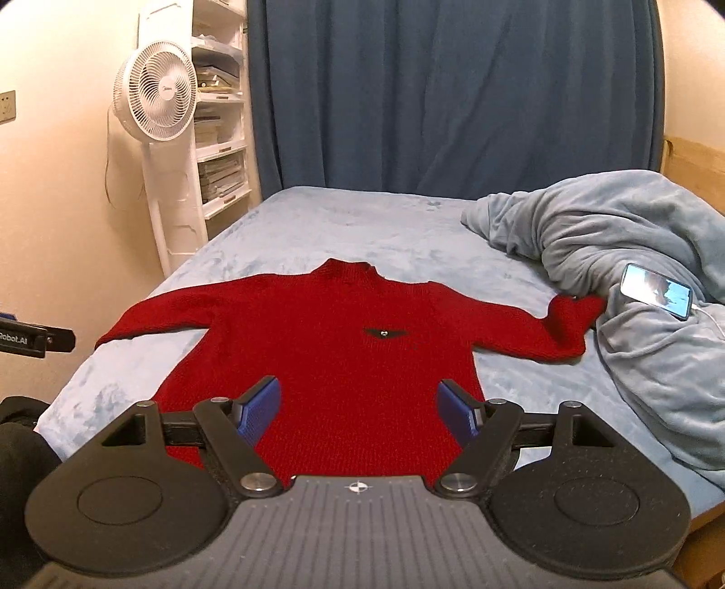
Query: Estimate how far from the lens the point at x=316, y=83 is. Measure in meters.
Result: 1.26 metres.
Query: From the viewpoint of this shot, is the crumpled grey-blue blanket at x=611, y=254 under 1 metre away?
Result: Yes.
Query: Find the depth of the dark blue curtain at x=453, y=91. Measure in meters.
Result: 1.22 metres.
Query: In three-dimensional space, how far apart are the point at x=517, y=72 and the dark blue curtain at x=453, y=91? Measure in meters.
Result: 0.31 metres.
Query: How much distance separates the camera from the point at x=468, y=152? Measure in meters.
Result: 1.35 metres.
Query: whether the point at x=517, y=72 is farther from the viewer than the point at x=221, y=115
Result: No.
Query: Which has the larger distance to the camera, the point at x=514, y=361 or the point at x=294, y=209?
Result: The point at x=294, y=209.
